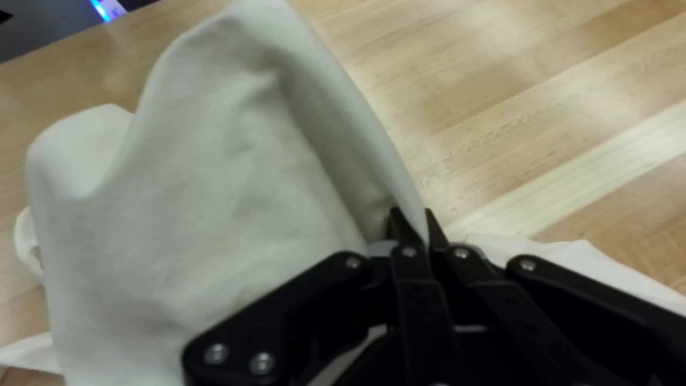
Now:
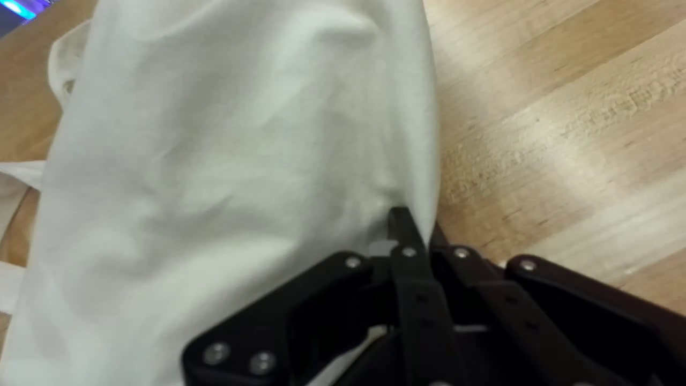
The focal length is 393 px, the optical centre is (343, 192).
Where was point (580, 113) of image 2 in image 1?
[596, 76]
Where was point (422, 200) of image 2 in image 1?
moved
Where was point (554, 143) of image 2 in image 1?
[583, 93]
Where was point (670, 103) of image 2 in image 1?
[651, 72]
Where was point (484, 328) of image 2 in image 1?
on the gripper
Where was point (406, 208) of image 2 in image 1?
moved
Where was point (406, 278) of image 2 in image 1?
on the gripper
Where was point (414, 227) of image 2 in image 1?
on the gripper
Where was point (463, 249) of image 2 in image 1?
on the gripper
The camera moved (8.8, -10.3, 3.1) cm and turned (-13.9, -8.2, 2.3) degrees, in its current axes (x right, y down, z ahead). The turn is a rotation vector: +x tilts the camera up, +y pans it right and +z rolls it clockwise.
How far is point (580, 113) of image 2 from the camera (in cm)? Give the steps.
Match in image 1: (596, 76)
Lens distortion: small
Without the rotation = (596, 76) rotated by (13.9, 8.2, -2.3) degrees = (716, -76)
Disparity in y = -76 - 113 = -189 px
Pixels from centre = -76 - 192 = -268 px
Depth = (focal length * move down - pixels from centre * move ahead) / disparity = (393 * (-10.3) - (-268) * 3.1) / (-189) = (-4047.9 - (-830.8)) / (-189) = -3217.1 / (-189) = 17.0 cm
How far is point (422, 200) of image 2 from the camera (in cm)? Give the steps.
Match in image 1: it moved, so can't triangulate
Depth by eye ~ 15.3 cm
